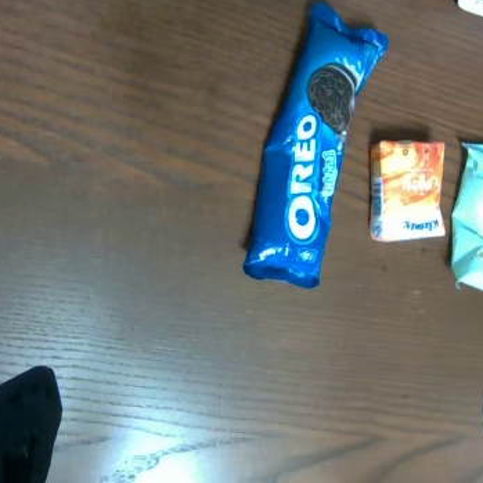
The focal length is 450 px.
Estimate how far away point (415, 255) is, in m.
0.373
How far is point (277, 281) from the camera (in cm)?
34.1
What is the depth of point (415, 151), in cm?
33.2
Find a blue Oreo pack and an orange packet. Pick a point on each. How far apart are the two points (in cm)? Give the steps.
Blue Oreo pack: pixel (342, 53), depth ≈ 30.8 cm
Orange packet: pixel (407, 162), depth ≈ 33.0 cm
Gap in the image plane ≈ 8.8 cm
Depth gap = 33.0 − 30.8 = 2.2 cm
Distance = √(gap in the image plane² + depth gap²) = √(8.8² + 2.2²) = 9.1 cm
